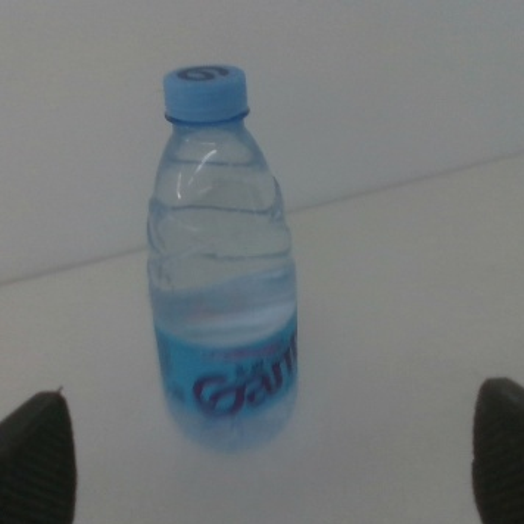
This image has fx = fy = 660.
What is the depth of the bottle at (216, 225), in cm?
29.8
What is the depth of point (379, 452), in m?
0.31
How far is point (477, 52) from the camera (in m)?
0.53
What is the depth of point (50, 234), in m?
0.46
